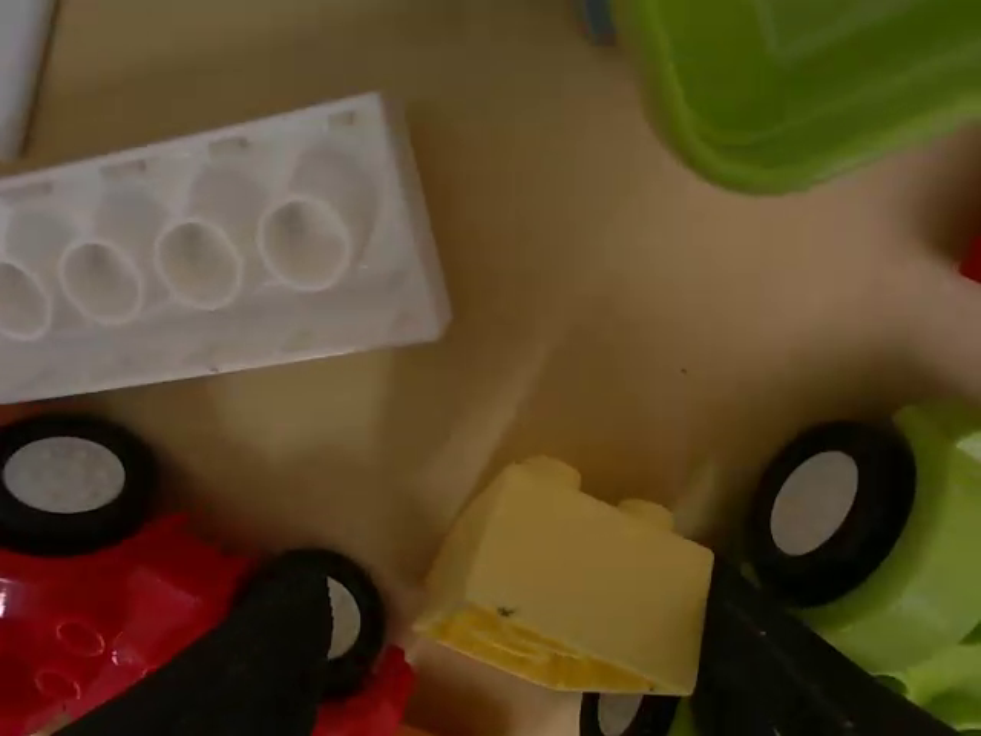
In the wrist-mounted camera's picture, how far above or below the tool's aim does the white brick located at (216, 253) appear?
Answer:
up: 5.1 centimeters
Tell me the sideways distance I'd have to cover to line up with the white brick located at (216, 253).
Answer:
left: 4.2 centimeters
how far in front of the tool tip is the white brick located at (216, 253), along the approach
Answer:
about 1.4 centimeters
